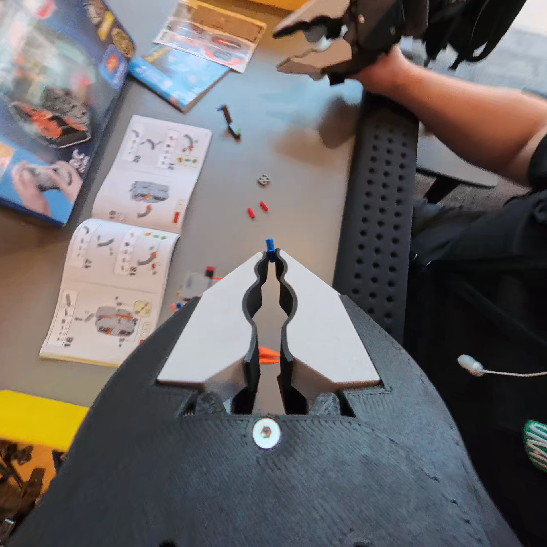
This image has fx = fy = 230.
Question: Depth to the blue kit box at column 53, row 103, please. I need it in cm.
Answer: The depth is 27.5 centimeters.

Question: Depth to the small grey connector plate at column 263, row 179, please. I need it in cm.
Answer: The depth is 35.4 centimeters.

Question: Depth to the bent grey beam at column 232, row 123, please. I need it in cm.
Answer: The depth is 36.9 centimeters.

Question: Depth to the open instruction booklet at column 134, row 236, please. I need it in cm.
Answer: The depth is 30.4 centimeters.

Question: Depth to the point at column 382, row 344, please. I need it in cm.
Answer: The depth is 7.5 centimeters.

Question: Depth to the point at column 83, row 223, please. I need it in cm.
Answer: The depth is 30.5 centimeters.

